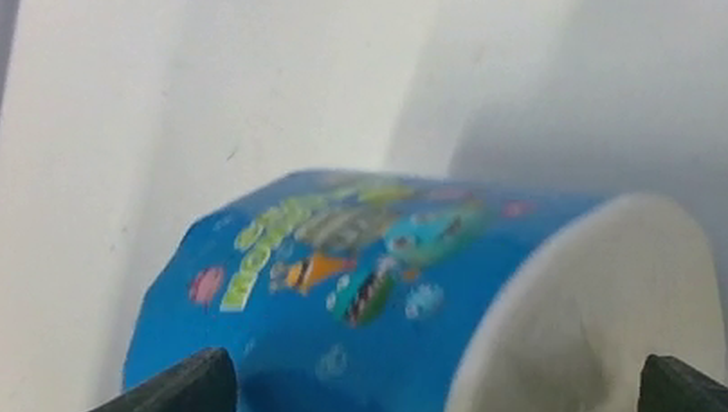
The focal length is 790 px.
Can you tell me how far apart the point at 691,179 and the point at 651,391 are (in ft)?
0.27

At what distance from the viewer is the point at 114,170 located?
42.7cm

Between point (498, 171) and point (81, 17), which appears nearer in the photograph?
point (498, 171)

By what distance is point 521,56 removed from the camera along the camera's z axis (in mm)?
238

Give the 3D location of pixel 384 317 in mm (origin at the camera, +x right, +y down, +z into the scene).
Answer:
(4, 19, 133)

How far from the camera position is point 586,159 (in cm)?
22.0

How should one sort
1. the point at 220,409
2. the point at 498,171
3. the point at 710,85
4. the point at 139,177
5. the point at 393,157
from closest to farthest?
the point at 220,409 → the point at 710,85 → the point at 498,171 → the point at 393,157 → the point at 139,177

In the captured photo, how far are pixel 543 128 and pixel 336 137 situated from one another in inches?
3.66

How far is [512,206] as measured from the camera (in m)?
0.14

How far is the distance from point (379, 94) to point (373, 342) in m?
0.16

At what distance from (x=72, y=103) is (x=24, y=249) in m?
0.11

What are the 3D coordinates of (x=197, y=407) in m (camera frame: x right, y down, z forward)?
(-0.027, 0.033, 0.128)

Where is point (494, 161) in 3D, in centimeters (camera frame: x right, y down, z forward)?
(4.1, -1.4, 24.5)

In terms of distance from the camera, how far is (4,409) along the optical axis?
0.55 m

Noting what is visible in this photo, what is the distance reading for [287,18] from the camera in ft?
1.06

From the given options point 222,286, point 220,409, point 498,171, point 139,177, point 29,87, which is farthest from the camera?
point 29,87

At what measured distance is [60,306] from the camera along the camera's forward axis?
47.8 cm

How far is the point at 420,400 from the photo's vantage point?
12.1cm

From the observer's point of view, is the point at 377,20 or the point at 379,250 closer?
the point at 379,250

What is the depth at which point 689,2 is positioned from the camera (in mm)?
199

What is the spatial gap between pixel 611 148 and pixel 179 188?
22.8 centimetres

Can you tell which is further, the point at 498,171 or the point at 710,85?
the point at 498,171
